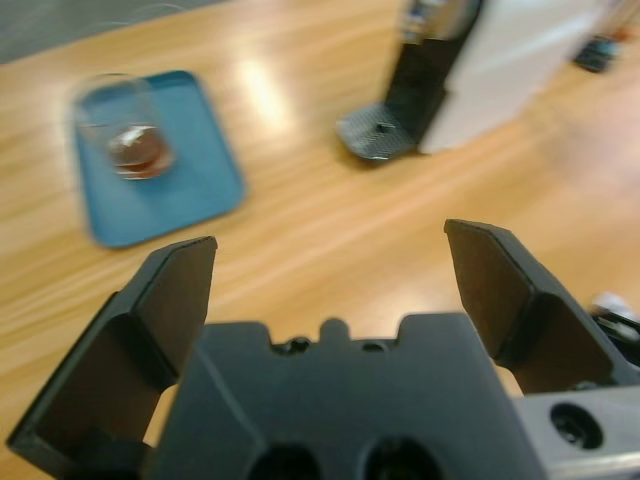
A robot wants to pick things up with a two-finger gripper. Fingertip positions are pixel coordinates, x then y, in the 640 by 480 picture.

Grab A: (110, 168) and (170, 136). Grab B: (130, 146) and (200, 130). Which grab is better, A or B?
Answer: A

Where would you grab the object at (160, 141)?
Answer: [[97, 160], [179, 143]]

